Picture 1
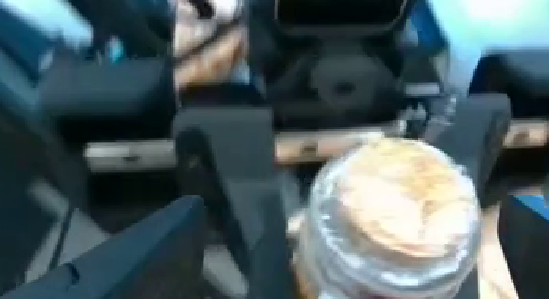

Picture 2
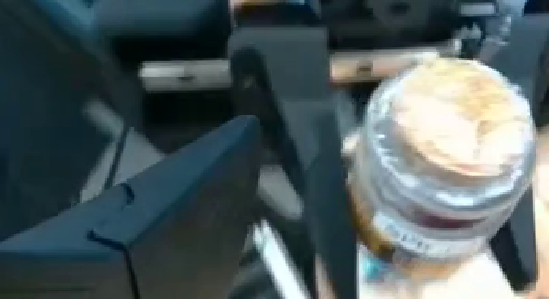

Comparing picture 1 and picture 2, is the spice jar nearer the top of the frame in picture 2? yes
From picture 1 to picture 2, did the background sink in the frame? no
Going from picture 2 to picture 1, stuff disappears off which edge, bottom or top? bottom
